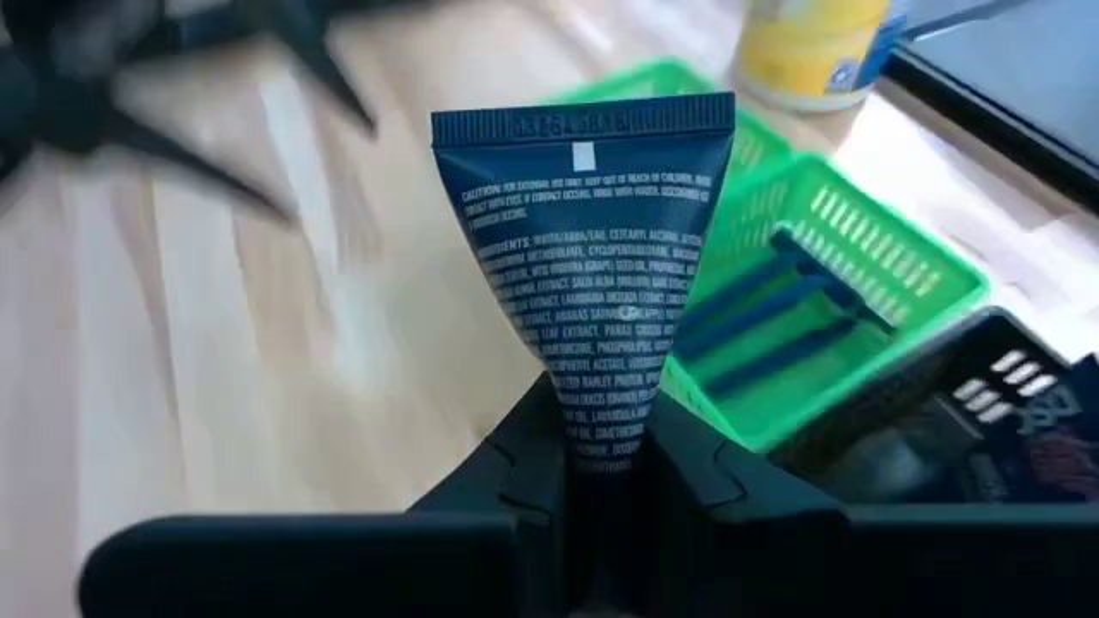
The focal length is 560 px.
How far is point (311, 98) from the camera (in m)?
0.441
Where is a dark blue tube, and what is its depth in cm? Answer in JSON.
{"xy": [581, 182], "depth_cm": 7.9}
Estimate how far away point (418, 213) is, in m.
0.365
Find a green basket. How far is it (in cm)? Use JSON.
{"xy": [921, 285], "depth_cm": 27.3}
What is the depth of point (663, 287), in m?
0.079
